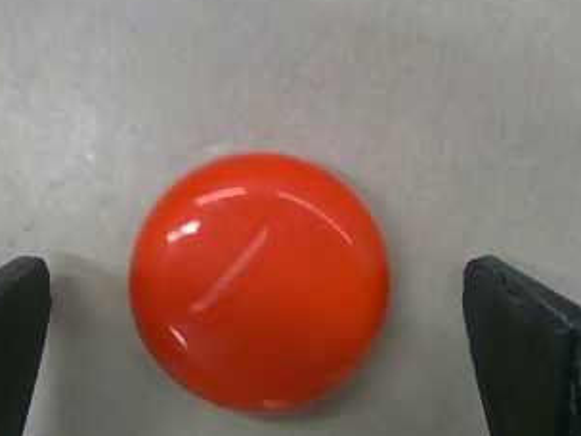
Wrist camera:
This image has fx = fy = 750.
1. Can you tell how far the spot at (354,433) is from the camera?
The spot at (354,433) sits 6.2 in from the camera.
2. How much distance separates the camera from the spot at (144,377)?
The spot at (144,377) is at a depth of 6.2 in.
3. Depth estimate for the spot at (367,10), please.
The camera sees the spot at (367,10) at a depth of 6.0 in.
